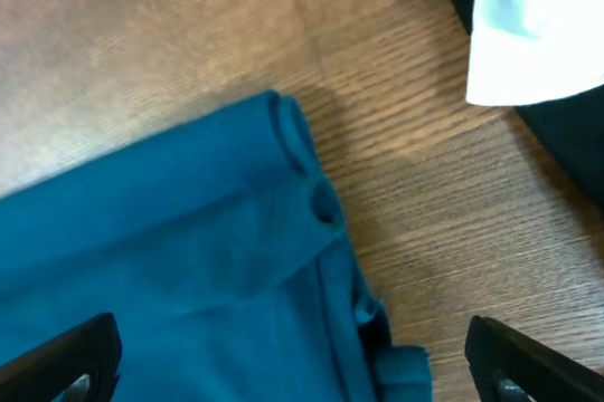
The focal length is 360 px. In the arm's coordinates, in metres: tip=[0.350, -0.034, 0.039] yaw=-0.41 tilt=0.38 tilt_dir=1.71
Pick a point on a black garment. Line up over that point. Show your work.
Black garment: pixel (596, 127)
Spot straight below the gripper: (324, 280)
Offset right in the image ≈ 0.084 m
Offset up in the image ≈ 0.055 m
Image right, in the arm's axes = (cos(yaw), sin(yaw)) = (cos(-0.41), sin(-0.41)) = (0.917, -0.399)
Image up, in the arm's axes = (-sin(yaw), cos(yaw)) = (0.399, 0.917)
Move = offset right × image right + offset up × image up = 0.084 × (0.917, -0.399) + 0.055 × (0.399, 0.917) = (0.099, 0.017) m
Goal = tip + move = (0.350, -0.034) + (0.099, 0.017) = (0.449, -0.017) m
Distance to move = √(0.099² + 0.017²) = 0.100 m
Lined up before moving (within 0.02 m)? 0.100 ≥ 0.02, so no
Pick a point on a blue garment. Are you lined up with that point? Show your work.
Blue garment: pixel (181, 236)
Spot straight below the gripper: (324, 280)
Offset right in the image ≈ -0.061 m
Offset up in the image ≈ 0.013 m
Image right, in the arm's axes = (cos(yaw), sin(yaw)) = (cos(-0.41), sin(-0.41)) = (0.917, -0.399)
Image up, in the arm's axes = (-sin(yaw), cos(yaw)) = (0.399, 0.917)
Move = offset right × image right + offset up × image up = -0.061 × (0.917, -0.399) + 0.013 × (0.399, 0.917) = (-0.051, 0.036) m
Goal = tip + move = (0.350, -0.034) + (-0.051, 0.036) = (0.299, 0.002) m
Distance to move = √((-0.051)² + 0.036²) = 0.062 m
Lined up (within 0.02 m)? 0.062 ≥ 0.02, so no
